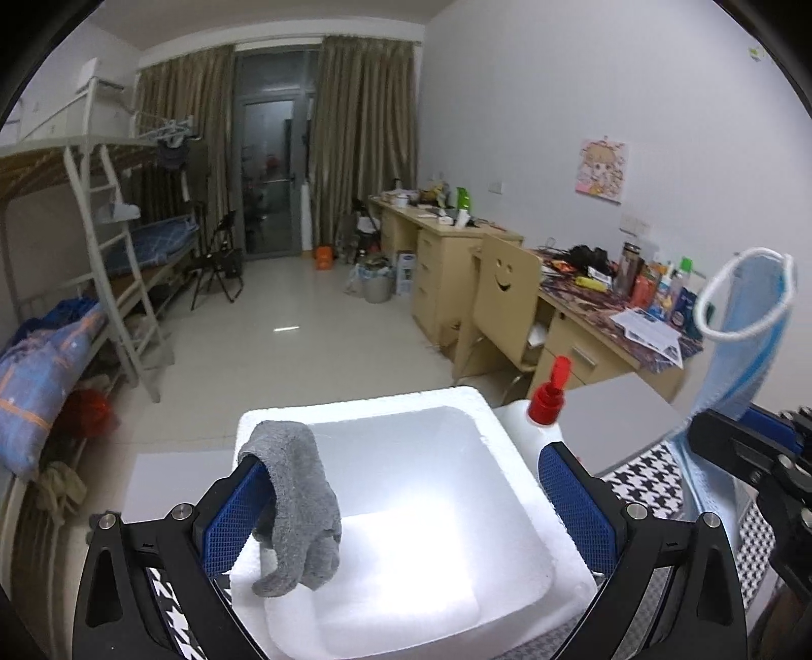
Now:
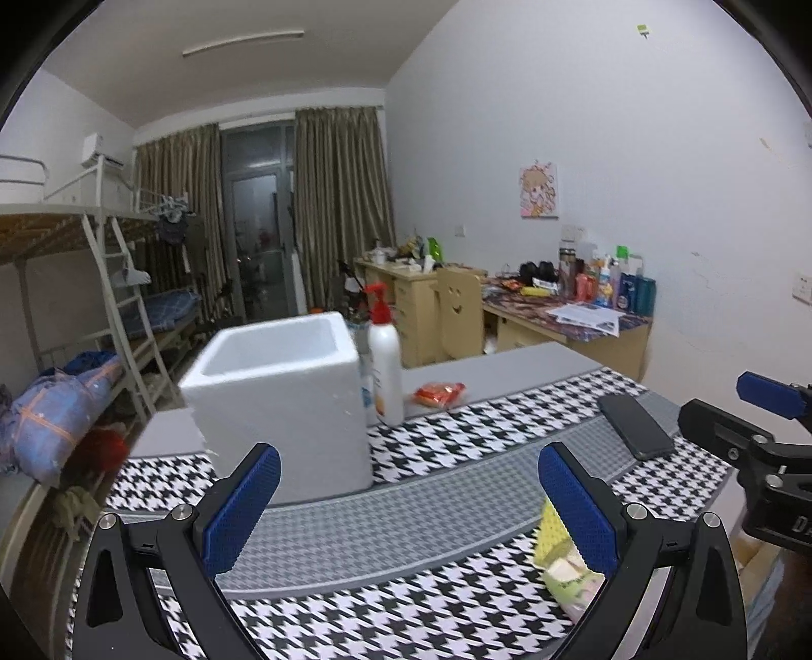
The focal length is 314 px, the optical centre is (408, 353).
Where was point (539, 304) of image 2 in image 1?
[599, 303]
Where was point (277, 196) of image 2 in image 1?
[292, 123]
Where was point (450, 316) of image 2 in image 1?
[492, 290]
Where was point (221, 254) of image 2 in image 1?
[224, 181]
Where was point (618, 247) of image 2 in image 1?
[683, 258]
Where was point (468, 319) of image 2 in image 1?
[516, 301]
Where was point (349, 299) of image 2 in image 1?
[360, 239]
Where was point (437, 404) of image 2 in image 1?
hidden
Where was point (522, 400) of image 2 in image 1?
[628, 475]
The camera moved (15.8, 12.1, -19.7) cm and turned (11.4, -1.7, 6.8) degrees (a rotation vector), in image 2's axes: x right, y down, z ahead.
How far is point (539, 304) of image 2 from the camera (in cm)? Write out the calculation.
Match in image 1: (599, 303)
Lens distortion: too large to triangulate
Depth by eye ~ 108.9 cm
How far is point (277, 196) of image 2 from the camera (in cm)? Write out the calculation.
Match in image 1: (292, 123)
Lens distortion: too large to triangulate
Depth by eye ~ 327.9 cm
